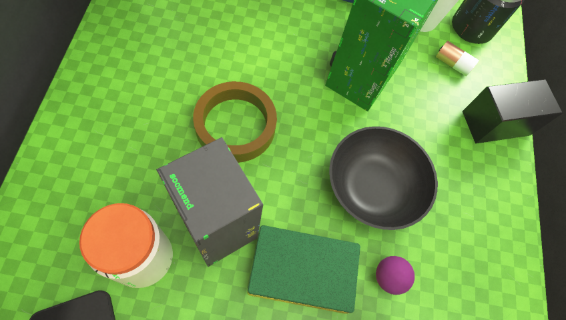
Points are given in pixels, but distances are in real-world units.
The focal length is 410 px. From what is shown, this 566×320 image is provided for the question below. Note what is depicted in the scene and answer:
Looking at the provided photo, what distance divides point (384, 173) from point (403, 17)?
0.611 feet

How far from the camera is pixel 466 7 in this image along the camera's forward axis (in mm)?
560

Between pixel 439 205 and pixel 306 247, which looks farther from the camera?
pixel 439 205

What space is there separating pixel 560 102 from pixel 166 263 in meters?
1.072

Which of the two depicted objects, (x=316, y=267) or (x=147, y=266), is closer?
(x=147, y=266)

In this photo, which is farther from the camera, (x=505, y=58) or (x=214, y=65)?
(x=505, y=58)

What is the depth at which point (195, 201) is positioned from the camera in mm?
328

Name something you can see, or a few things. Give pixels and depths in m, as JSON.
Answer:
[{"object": "jar", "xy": [125, 246], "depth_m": 0.336}, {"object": "ball", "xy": [395, 275], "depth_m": 0.412}, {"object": "bowl", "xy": [383, 178], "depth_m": 0.491}, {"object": "box", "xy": [213, 200], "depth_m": 0.330}]

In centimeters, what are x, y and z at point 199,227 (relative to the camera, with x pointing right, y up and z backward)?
(-6.6, -5.3, -32.0)

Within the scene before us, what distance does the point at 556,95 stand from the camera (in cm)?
106.0

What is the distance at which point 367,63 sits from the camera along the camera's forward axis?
1.507ft

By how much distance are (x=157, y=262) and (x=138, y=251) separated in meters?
0.040

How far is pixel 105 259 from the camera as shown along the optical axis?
0.331m

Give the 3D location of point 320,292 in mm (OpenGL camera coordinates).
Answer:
(37, -134, -411)

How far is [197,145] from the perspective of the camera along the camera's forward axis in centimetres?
48.9

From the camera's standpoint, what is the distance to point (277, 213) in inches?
18.34

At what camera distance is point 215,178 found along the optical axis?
337mm

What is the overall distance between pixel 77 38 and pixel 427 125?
0.472 meters
